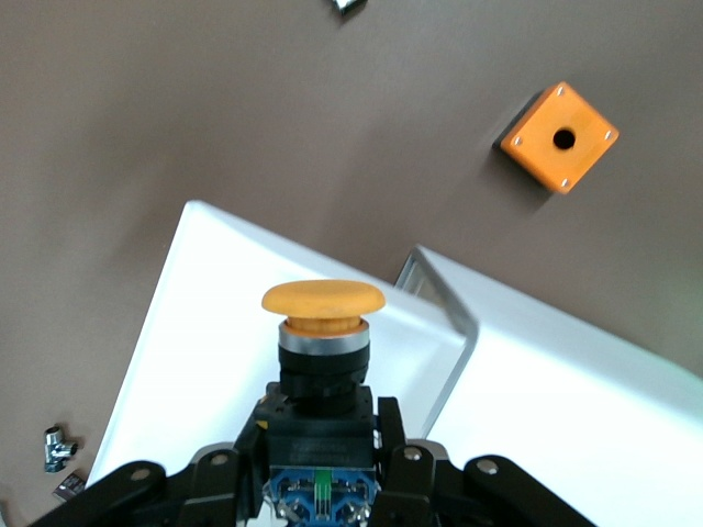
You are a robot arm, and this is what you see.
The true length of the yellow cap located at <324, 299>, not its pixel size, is 3.6 cm.
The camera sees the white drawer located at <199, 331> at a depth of 29.6 cm.
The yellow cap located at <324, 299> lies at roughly 13.1 cm from the camera.
